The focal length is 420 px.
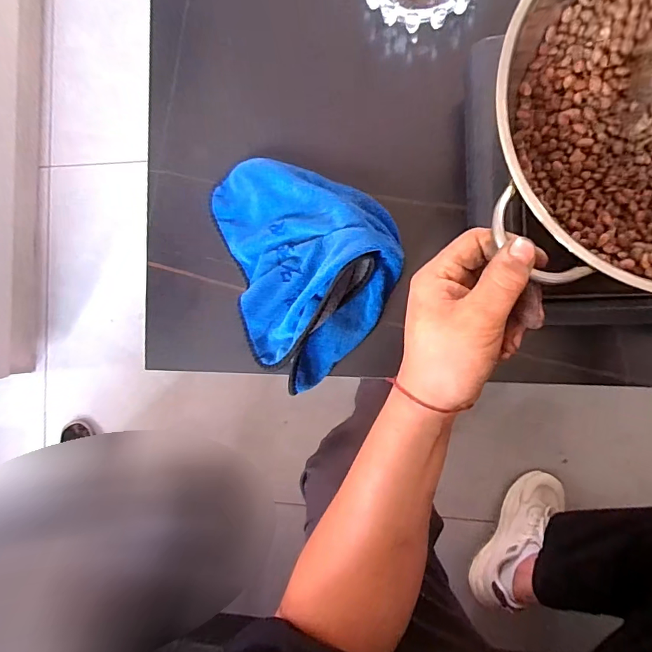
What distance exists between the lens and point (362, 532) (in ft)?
1.022

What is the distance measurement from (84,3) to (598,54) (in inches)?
50.21

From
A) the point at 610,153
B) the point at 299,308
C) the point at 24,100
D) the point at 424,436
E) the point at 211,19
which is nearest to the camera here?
the point at 424,436

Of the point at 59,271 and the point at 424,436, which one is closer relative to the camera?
the point at 424,436

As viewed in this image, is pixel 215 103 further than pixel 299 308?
Yes

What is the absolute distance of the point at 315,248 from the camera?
1.468 ft

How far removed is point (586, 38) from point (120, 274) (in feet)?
3.536

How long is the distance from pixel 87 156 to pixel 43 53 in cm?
24.0

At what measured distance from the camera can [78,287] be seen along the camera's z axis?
1.072 meters

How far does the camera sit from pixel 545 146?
12.63 inches

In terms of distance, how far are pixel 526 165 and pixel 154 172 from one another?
418 millimetres

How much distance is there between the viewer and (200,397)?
1.032 meters

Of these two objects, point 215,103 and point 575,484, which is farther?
point 575,484

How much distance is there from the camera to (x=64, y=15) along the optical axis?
1043 mm

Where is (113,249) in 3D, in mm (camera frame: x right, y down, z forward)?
(-567, -205, 1131)

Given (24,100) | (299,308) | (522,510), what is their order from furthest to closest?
(24,100) → (522,510) → (299,308)

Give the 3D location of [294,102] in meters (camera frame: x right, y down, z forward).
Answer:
(-0.048, -0.338, 0.639)

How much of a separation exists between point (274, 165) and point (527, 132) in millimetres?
259

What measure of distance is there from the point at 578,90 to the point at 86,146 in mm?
1146

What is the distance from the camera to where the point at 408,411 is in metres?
0.290

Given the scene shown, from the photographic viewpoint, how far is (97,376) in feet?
3.509

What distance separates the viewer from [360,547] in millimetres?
311

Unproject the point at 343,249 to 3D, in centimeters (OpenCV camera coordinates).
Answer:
(1.7, -7.4, 41.2)
